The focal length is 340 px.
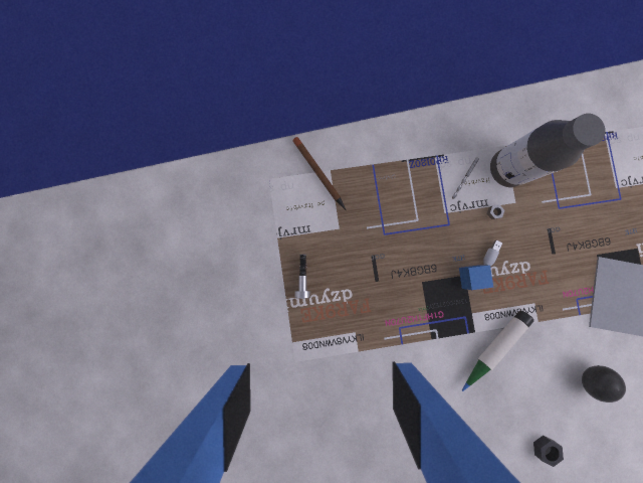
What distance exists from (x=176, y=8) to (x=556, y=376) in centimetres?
151.7

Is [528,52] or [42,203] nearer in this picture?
[42,203]

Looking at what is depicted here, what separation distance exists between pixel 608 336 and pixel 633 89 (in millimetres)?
321

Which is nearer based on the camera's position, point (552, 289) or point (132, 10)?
point (552, 289)

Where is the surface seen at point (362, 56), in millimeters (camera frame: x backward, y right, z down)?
(-1238, 148, -668)

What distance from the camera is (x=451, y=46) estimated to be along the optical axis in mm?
1253

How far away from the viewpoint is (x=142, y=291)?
0.405 m

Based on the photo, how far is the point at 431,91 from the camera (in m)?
1.239

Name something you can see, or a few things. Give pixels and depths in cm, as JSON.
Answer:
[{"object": "plug", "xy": [492, 254], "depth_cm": 41.1}, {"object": "pen", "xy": [318, 171], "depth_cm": 41.3}, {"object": "block", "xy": [476, 277], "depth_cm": 39.4}, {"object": "bolt", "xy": [302, 280], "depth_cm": 39.8}, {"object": "bottle", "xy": [546, 150], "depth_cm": 33.8}, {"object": "marker", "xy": [500, 346], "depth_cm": 39.8}]

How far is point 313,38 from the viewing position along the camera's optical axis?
1.236m

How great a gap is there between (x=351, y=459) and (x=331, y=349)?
0.421 ft

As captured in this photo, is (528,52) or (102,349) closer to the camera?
(102,349)

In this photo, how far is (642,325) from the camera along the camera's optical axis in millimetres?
421

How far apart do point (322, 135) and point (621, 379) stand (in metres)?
0.444

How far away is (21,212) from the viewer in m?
0.406

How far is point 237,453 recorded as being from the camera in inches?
15.60

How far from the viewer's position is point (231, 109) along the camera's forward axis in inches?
47.51

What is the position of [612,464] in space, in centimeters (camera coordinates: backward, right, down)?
(-41.1, 35.0, 26.8)
